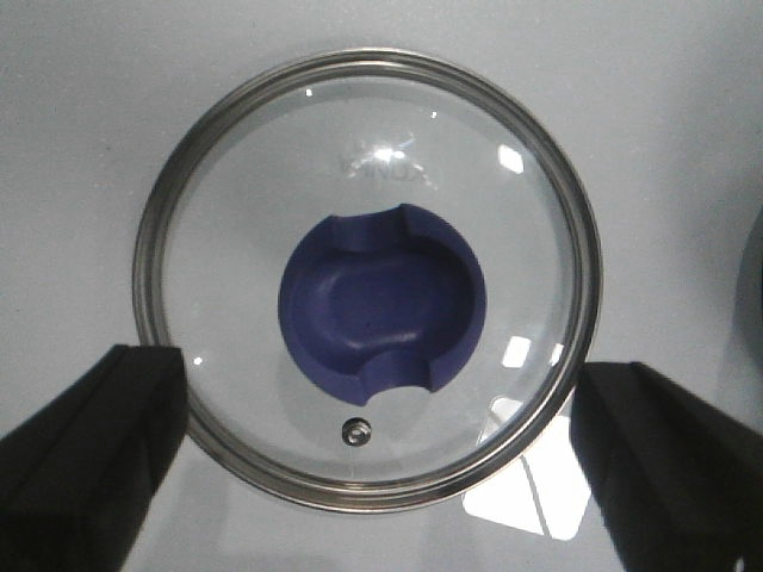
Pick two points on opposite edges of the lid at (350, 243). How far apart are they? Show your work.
Actual span ≈ 17.8 cm
Endpoints: (263, 75), (475, 482)
Span in the image = √((475 - 263)² + (482 - 75)²) = 459 px
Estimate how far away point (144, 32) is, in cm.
22.1
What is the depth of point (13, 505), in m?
0.068
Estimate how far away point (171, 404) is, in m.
0.095
